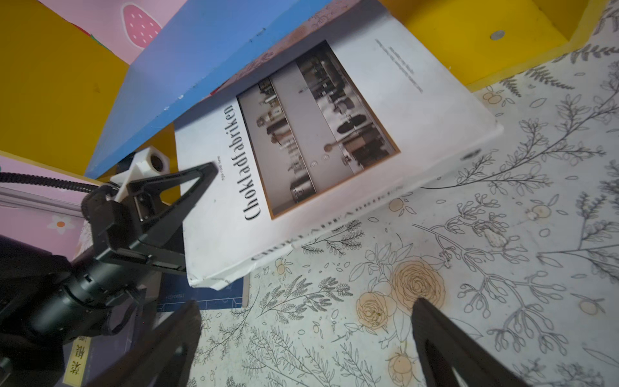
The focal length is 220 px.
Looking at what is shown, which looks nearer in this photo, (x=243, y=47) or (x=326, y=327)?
(x=243, y=47)

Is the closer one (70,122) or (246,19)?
(246,19)

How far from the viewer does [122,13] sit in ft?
1.273

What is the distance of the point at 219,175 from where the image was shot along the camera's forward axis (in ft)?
0.629

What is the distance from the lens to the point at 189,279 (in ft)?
0.544

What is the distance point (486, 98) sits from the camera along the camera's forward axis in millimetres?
196

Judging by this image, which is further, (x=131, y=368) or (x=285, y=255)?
(x=285, y=255)

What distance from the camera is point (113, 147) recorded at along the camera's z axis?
237mm

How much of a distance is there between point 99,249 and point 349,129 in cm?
20.4

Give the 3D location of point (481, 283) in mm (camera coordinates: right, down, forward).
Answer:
(125, 63, 154)

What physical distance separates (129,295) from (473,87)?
0.367 meters

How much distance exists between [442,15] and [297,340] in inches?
13.80

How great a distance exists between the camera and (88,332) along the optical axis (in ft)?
0.663

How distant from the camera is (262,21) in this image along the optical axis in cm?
15.0

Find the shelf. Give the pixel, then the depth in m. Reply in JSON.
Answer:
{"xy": [187, 67], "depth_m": 0.200}

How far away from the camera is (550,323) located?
0.132 m

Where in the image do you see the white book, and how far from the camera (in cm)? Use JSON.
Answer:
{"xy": [334, 134], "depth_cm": 16.7}

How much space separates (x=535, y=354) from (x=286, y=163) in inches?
7.71

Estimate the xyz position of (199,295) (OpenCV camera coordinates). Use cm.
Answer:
(-14.2, 13.3, 28.8)
